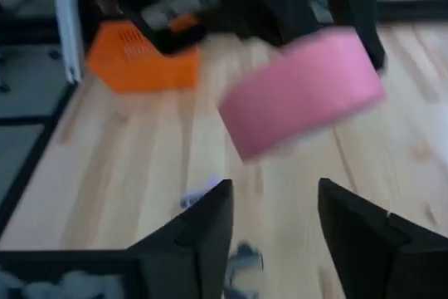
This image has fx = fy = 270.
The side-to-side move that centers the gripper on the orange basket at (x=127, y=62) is 18.4 centimeters to the left.
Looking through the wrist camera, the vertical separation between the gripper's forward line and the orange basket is 3.7 centimeters up.
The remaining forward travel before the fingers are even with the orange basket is 28.4 centimeters.
